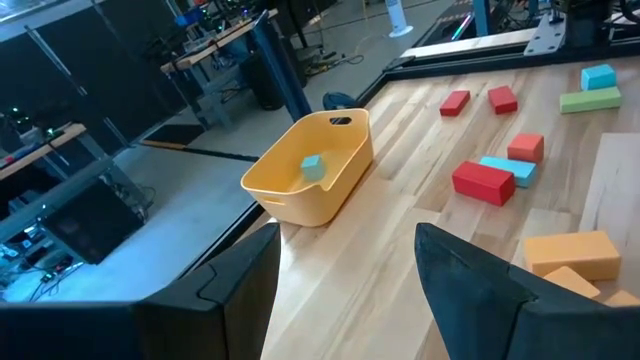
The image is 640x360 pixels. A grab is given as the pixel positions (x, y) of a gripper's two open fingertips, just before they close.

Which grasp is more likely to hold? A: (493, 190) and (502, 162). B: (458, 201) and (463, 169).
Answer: B

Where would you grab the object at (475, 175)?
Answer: [[450, 182], [518, 198]]

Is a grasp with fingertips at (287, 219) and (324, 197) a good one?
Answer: No

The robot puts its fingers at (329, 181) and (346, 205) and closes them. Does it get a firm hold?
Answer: Yes

